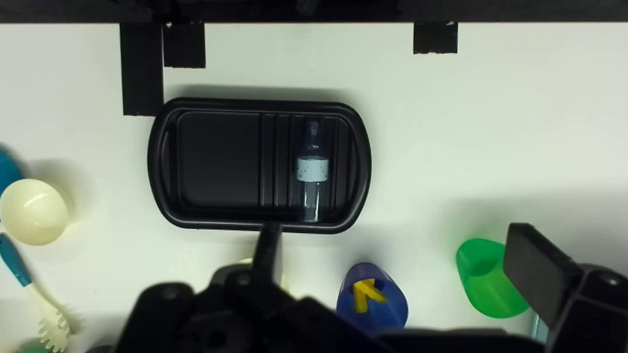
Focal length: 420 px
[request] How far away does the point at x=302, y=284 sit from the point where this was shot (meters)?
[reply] 0.540 m
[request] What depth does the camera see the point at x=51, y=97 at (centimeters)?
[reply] 50.6 cm
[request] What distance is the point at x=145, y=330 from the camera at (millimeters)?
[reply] 93 mm
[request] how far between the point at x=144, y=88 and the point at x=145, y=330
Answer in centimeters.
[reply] 46.1 cm
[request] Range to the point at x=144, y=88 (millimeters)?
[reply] 499 mm
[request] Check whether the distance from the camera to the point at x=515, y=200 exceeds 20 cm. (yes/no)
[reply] yes
